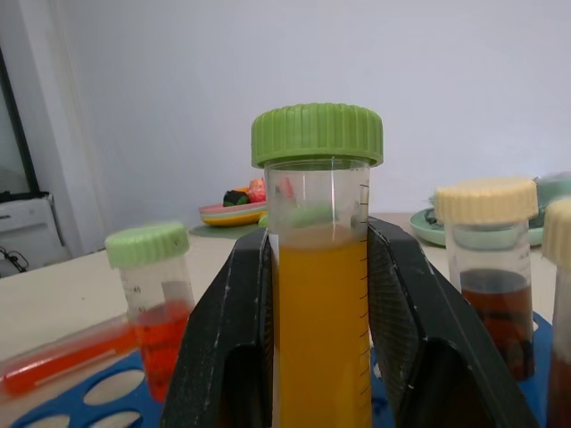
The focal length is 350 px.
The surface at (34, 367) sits 10 inches from the camera.
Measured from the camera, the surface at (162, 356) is 6 inches away.
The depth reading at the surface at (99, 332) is 11 inches.
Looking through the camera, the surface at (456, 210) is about 5 inches away.
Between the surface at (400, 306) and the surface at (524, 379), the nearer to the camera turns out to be the surface at (400, 306).
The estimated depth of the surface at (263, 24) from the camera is 30 inches.
